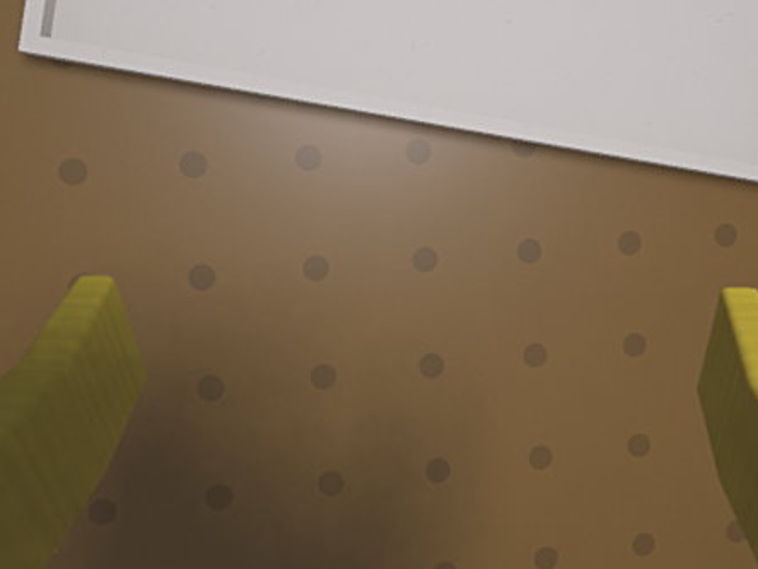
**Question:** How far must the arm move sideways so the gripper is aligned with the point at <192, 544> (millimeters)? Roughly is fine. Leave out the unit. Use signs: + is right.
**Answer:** -107

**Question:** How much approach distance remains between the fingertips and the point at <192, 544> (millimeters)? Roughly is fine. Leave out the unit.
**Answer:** 101

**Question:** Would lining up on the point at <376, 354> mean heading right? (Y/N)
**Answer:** N

